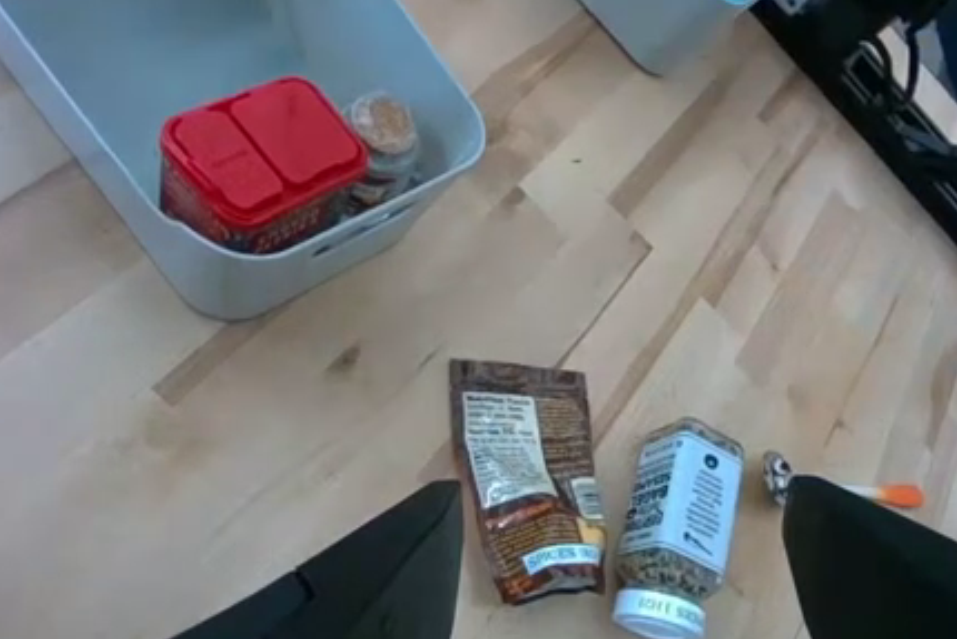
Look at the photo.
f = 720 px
Query: Would turning the camera left swing it away from or toward the red-lidded container at (268,156)?
Result: toward
Query: In an unaltered print of this photo, which half, left or right, should you tell a friend to check for the part of the red-lidded container at (268,156)?
Result: left
